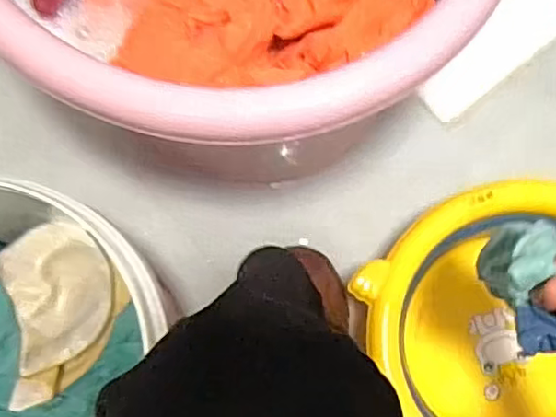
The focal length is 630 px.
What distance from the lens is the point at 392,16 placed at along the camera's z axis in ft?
1.432

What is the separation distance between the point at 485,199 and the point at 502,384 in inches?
8.08

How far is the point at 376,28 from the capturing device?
43.3 cm

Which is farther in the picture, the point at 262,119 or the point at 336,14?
the point at 336,14

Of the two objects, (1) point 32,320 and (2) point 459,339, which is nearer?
(1) point 32,320

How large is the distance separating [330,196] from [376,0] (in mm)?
294

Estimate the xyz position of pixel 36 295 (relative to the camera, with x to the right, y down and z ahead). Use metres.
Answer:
(-0.188, 0.068, 0.495)

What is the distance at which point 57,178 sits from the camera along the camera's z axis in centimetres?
68.0

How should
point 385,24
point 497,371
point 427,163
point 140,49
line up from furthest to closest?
point 427,163, point 497,371, point 140,49, point 385,24

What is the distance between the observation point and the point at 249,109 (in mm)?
394

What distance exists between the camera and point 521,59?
0.710m

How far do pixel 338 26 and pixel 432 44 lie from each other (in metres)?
0.071

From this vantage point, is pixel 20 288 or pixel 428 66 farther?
pixel 20 288

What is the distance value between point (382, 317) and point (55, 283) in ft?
0.915

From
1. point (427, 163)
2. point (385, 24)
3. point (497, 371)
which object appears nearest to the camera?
point (385, 24)

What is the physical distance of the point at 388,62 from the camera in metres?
0.397

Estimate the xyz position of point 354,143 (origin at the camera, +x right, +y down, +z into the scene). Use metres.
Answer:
(0.088, -0.073, 0.717)

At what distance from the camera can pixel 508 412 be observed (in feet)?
2.066

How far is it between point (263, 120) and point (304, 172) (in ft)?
1.088

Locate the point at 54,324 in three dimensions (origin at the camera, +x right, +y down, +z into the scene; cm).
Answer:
(-17.6, 9.2, 49.9)

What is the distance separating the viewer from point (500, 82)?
0.707 m

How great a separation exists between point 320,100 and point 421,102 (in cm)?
35.6

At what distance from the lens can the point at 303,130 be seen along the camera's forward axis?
15.69 inches
